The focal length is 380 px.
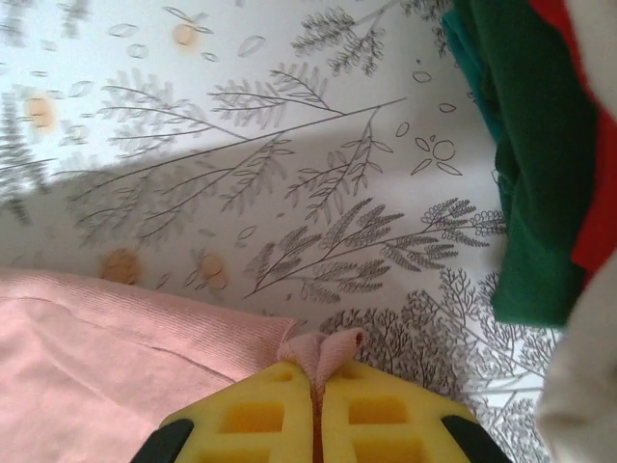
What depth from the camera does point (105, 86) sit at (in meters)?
0.163

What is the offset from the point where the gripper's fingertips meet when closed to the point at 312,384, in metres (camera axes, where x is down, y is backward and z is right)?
(-0.005, 0.018, -0.001)

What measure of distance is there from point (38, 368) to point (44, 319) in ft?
0.101

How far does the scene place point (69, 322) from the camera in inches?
6.32

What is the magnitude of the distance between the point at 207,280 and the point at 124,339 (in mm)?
41

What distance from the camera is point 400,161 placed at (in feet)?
0.482

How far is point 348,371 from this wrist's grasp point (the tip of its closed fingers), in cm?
1.4

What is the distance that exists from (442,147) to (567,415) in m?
0.095

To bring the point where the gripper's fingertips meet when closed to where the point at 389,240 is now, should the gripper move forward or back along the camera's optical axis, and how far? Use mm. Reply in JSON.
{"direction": "forward", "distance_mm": 58}

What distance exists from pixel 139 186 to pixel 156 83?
0.147 feet

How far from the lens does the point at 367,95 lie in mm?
146

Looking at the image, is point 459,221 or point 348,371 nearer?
point 348,371

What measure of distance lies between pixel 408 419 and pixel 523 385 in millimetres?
112

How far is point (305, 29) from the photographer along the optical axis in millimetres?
147

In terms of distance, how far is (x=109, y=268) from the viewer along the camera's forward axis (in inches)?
6.77

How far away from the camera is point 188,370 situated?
0.150 meters

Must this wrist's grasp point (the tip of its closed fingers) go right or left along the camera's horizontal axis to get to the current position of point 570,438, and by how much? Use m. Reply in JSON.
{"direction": "right", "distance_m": 0.060}

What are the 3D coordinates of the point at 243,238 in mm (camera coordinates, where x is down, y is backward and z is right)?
(3, -160, -29)

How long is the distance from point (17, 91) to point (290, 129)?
129 millimetres

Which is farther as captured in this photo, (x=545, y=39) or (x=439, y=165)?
(x=439, y=165)

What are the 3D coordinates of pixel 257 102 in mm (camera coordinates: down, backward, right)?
(-52, -153, -22)

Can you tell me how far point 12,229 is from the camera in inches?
7.01

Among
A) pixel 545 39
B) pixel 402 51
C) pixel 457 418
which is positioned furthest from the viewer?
pixel 402 51

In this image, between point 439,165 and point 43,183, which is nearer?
point 439,165

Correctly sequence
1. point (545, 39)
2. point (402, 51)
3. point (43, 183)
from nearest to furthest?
point (545, 39) → point (402, 51) → point (43, 183)

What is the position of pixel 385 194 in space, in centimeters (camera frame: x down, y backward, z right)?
(-1.5, -14.9, 2.9)

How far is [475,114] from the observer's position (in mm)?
141
